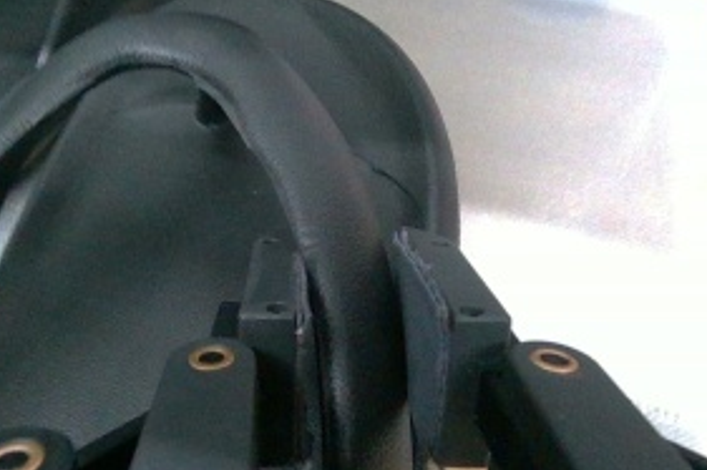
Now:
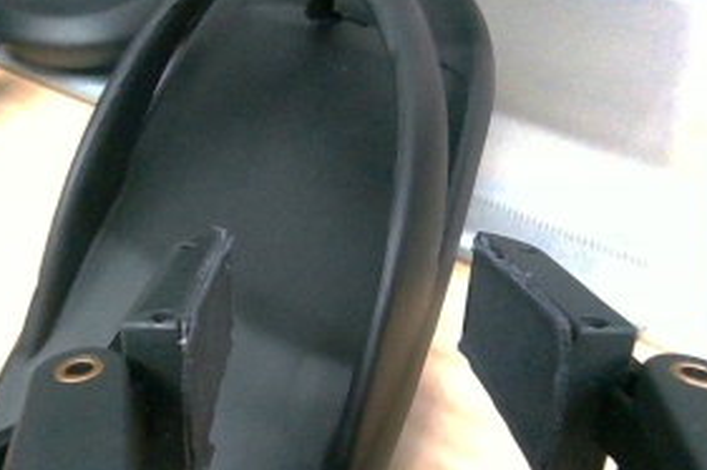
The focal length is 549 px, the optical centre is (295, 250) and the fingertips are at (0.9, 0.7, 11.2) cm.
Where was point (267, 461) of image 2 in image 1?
out of view
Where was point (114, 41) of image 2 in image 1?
out of view
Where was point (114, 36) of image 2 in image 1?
out of view
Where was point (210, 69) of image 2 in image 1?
[76, 208]
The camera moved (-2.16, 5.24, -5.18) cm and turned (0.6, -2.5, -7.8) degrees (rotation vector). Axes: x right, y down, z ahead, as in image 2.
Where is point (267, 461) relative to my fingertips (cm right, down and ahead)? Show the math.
In image 1: out of view, so can't triangulate
Estimated depth ≈ 12.1 cm
Right of the camera = (x − centre x) × depth ÷ focal length = (267 − 295) × 12.1 ÷ 549 = -0.6 cm
Down from the camera = (y − centre y) × depth ÷ focal length = (461 − 250) × 12.1 ÷ 549 = 4.7 cm
Offset = (right, down, depth) − fingertips = (-0.6, 4.7, 12.1) − (0.9, 0.7, 11.2) = (-1.5, 4.0, 0.9) cm
Between the fingers? no
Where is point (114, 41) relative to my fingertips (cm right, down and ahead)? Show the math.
In image 1: out of view, so can't triangulate
Estimated depth ≈ 20.7 cm
Right of the camera = (x − centre x) × depth ÷ focal length = (114 − 295) × 20.7 ÷ 549 = -6.8 cm
Down from the camera = (y − centre y) × depth ÷ focal length = (41 − 250) × 20.7 ÷ 549 = -7.9 cm
Offset = (right, down, depth) − fingertips = (-6.8, -7.9, 20.7) − (0.9, 0.7, 11.2) = (-7.7, -8.6, 9.5) cm
Between the fingers? no
